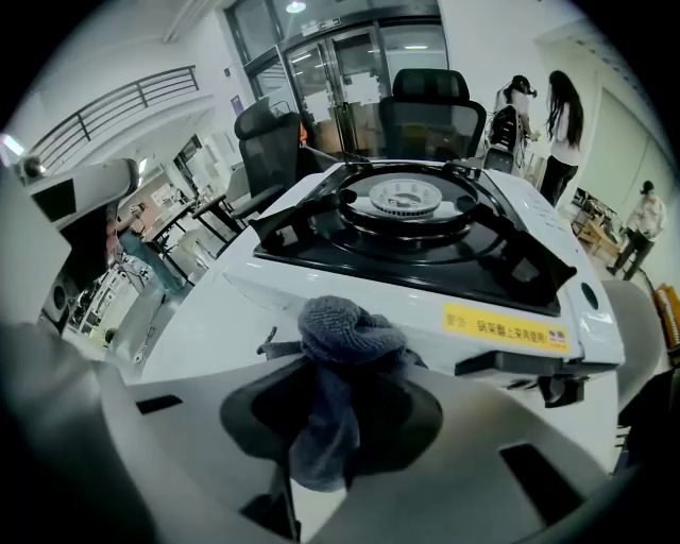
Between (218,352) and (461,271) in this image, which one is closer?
(461,271)

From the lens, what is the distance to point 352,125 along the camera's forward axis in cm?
221.3

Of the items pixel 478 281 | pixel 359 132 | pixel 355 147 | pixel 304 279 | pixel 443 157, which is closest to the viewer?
pixel 478 281

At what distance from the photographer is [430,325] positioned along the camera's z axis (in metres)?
0.07

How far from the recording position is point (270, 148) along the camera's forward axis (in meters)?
0.69

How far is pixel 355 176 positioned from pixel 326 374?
197 millimetres

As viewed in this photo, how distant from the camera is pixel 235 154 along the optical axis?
9.288 feet

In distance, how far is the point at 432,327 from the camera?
64 millimetres

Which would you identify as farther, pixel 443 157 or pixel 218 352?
pixel 443 157

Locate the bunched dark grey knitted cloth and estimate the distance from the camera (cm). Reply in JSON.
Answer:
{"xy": [347, 338], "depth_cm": 7.8}

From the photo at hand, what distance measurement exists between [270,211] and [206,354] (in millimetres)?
335

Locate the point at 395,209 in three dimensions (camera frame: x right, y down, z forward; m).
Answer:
(0.050, -0.055, 0.124)

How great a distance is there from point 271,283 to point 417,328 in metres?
0.09

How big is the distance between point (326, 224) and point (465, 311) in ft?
0.38

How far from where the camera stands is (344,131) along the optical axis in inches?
91.53

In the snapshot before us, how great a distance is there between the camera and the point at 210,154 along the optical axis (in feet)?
9.07

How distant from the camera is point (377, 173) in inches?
6.78

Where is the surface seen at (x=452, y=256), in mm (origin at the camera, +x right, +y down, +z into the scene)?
(69, -11, 83)
